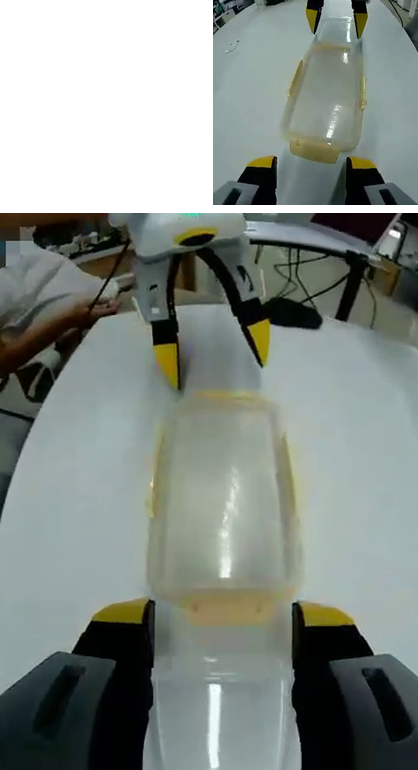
From the viewpoint of this photo, the white table at 230,99 is 20.0 centimeters away.
From the viewpoint of this photo, pixel 314,73 is 20.0 centimeters away.
The Euclidean distance from the white table at 230,99 to pixel 316,69 measures 18.6 centimeters.
Pixel 297,7 is farther from the camera than pixel 234,179 by 27.2 centimeters.
The camera depth at pixel 348,89 is 17.8 centimeters.
Measured from the camera, the closer of pixel 316,69 and pixel 290,143 is pixel 290,143.
Pixel 303,150 sits 14.2 centimeters from the camera.
